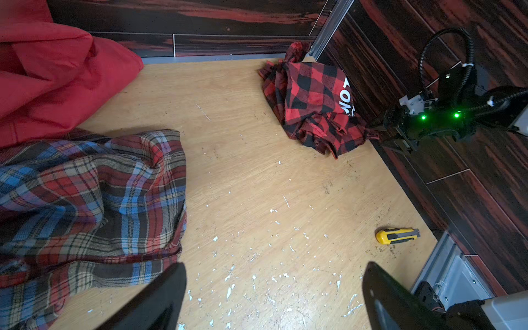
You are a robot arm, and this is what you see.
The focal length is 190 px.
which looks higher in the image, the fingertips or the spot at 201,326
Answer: the fingertips
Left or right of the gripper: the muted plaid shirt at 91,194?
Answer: left
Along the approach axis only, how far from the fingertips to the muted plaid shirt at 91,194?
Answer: 10.2 centimetres
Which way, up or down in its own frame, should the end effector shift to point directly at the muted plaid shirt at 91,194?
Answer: down
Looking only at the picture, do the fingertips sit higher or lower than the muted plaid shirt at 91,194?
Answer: lower
